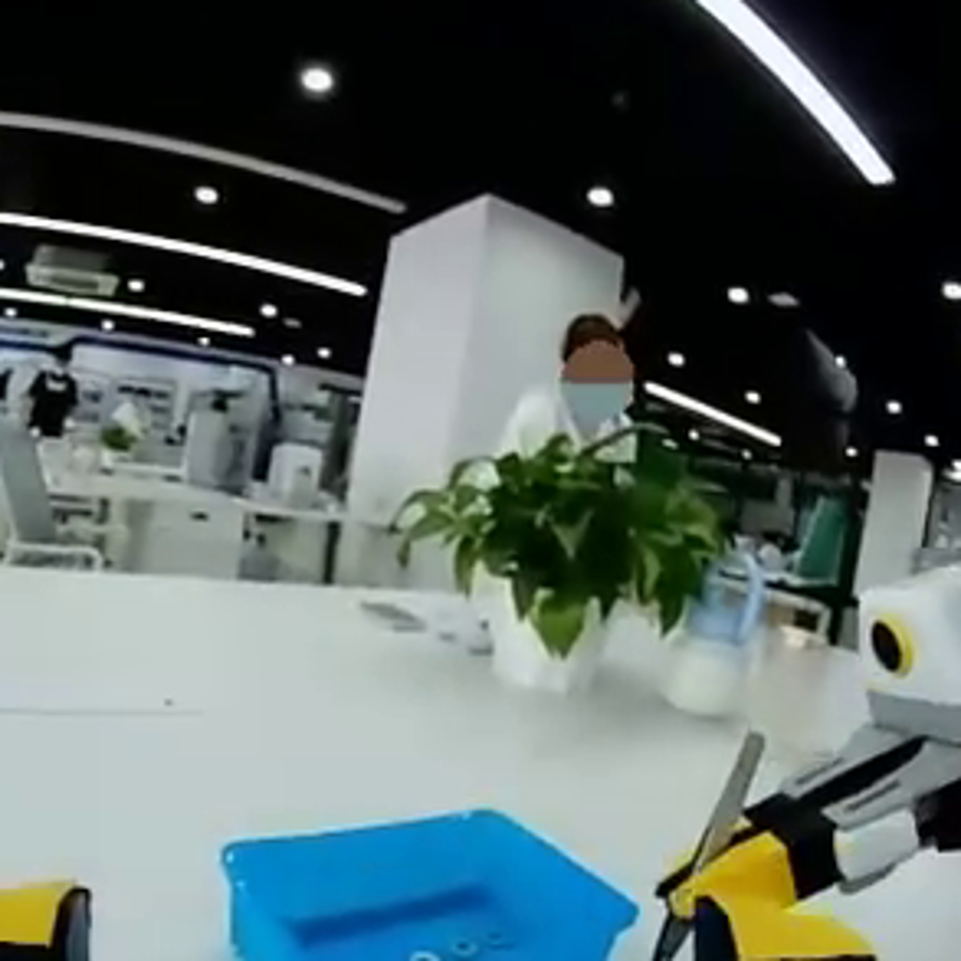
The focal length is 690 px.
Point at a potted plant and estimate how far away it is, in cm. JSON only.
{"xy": [575, 529], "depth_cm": 69.9}
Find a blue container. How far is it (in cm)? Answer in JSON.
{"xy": [401, 939], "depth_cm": 32.2}
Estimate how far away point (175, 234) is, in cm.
445.5
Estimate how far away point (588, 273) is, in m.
3.326
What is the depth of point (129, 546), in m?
2.736
